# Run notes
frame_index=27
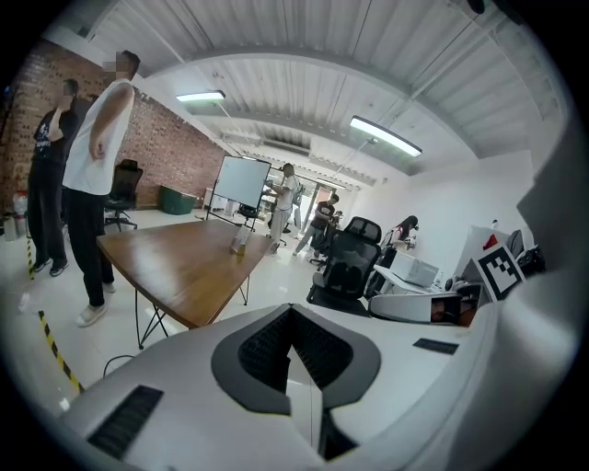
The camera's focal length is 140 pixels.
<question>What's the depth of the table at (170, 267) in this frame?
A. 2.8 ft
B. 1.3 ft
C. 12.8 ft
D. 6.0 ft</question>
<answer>B</answer>
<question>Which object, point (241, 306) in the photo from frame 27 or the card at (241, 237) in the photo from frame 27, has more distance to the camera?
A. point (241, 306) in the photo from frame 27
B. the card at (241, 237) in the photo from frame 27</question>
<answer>A</answer>
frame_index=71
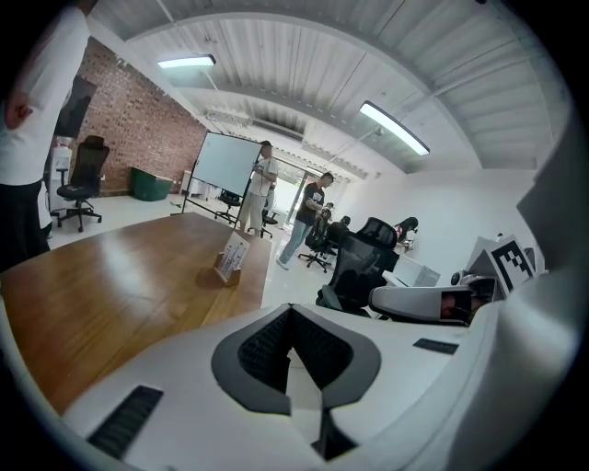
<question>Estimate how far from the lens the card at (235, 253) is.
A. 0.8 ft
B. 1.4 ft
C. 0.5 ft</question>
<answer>B</answer>
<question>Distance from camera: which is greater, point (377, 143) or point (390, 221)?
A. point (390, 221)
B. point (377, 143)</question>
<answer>A</answer>
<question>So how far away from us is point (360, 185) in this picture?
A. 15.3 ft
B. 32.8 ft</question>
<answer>A</answer>
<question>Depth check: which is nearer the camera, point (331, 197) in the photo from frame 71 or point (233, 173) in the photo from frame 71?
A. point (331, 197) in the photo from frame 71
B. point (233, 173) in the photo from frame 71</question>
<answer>B</answer>
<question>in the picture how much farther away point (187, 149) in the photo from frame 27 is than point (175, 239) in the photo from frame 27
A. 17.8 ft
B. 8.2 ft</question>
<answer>B</answer>
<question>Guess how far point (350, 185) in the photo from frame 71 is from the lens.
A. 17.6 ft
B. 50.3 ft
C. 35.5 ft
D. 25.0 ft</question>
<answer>A</answer>
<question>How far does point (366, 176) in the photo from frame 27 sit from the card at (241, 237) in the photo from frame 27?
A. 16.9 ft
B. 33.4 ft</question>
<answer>A</answer>
